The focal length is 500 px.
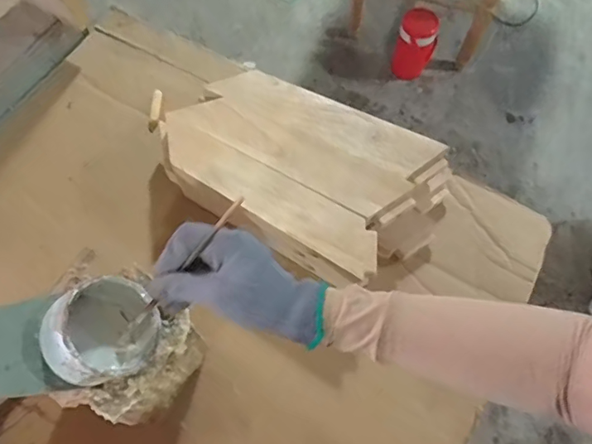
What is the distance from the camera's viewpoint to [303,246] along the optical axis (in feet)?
1.824

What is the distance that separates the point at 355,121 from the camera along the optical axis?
0.601 metres

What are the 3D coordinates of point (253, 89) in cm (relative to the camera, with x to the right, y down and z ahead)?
(-5.3, -16.7, 62.8)

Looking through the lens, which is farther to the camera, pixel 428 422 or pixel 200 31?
pixel 200 31

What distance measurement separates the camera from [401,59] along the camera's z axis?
162.3 centimetres

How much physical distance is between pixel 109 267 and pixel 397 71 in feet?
4.296

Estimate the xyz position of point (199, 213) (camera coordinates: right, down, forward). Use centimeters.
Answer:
(-12.8, -1.2, 65.6)

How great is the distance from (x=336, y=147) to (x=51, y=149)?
39.9cm

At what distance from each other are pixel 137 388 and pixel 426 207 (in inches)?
15.87

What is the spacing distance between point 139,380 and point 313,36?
1500 mm

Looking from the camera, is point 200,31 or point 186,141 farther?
point 200,31

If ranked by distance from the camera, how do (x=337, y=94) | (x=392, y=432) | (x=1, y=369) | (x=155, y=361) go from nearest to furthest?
(x=1, y=369) → (x=155, y=361) → (x=392, y=432) → (x=337, y=94)

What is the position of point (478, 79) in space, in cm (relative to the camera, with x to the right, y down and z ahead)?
(61.4, -47.9, 165.8)

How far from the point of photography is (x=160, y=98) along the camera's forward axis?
0.712 metres

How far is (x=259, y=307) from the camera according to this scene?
362 mm

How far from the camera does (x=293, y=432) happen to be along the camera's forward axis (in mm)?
543

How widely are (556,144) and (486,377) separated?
1.471 m

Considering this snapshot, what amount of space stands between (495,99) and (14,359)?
5.248 feet

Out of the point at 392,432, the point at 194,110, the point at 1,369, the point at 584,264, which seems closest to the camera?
the point at 1,369

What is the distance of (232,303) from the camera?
364mm

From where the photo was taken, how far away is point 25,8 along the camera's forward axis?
0.718 metres

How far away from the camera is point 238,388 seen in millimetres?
560

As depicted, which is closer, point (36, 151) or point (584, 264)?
point (36, 151)
